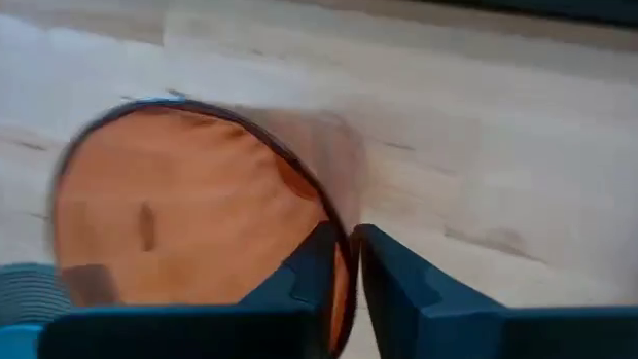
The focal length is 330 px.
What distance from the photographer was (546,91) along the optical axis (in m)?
0.204

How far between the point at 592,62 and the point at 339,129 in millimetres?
156

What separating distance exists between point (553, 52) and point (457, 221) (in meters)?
0.118

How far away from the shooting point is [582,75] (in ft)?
0.652

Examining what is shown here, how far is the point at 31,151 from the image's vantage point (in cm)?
30.7

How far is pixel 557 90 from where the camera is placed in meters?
0.203

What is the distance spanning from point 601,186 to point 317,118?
7.27 inches

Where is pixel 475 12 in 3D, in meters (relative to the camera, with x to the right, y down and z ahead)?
(0.097, -0.103, 0.207)

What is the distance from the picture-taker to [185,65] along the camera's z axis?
0.257m

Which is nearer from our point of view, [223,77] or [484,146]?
[484,146]

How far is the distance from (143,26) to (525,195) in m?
0.305

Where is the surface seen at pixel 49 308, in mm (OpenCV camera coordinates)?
(-267, 128, 326)

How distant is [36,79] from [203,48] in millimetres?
170

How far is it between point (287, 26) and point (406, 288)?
21.7 cm

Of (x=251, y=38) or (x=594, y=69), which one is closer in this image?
(x=594, y=69)

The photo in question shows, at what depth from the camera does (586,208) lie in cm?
20.8

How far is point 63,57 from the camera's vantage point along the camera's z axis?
283mm

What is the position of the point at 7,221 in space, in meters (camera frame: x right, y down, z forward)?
(-0.309, 0.042, 0.327)

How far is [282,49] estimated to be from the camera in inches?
9.37

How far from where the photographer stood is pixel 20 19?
0.947 ft

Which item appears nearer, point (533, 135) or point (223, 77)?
point (533, 135)
